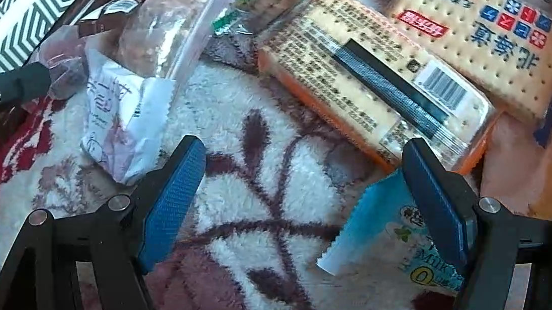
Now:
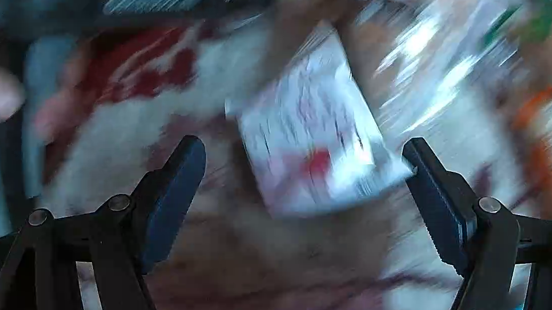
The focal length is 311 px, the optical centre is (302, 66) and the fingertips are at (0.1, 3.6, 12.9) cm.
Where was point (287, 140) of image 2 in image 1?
[103, 128]
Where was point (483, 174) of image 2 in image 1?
[254, 119]
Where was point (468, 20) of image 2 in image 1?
[202, 12]
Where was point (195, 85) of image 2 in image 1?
[54, 143]
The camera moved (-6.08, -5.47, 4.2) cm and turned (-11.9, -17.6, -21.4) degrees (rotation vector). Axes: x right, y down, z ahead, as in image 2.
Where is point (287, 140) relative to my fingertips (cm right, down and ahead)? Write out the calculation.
In image 1: (103, 128)
Lens distortion: large, but it mostly cancels out here
Without the rotation = (103, 128) rotated by (11.9, 17.6, 21.4) degrees = (221, 9)
Parallax in y = 9 - 140 = -131 px
Pixels from centre = 9 - 66 = -57 px
Depth = (focal length * move down - pixels from centre * move ahead) / parallax = (311 * (-5.47) - (-57) * 4.2) / (-131) = (-1701.17 - (-239.4)) / (-131) = -1461.77 / (-131) = 11.2 cm
Right of the camera = (x - centre x) * depth / focal length = (287 - 302) * 11.2 / 311 = -0.5 cm
Down from the camera = (y - centre y) * depth / focal length = (140 - 66) * 11.2 / 311 = 2.7 cm
Offset = (right, down, depth) - fingertips = (-0.5, 2.7, 11.2) - (0.1, 3.6, 12.9) = (-0.6, -0.9, -1.7) cm
Between the fingers? maybe
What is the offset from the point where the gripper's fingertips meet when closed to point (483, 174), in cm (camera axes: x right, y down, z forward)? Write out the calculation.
In image 1: (254, 119)
Lens distortion: too large to triangulate
Depth by eye: about 11.8 cm
Right of the camera: about 8.2 cm
Down from the camera: about 4.9 cm
Offset = (right, down, depth) - fingertips = (8.2, 4.9, 11.8) - (0.1, 3.6, 12.9) = (8.1, 1.3, -1.1) cm
Between the fingers? no
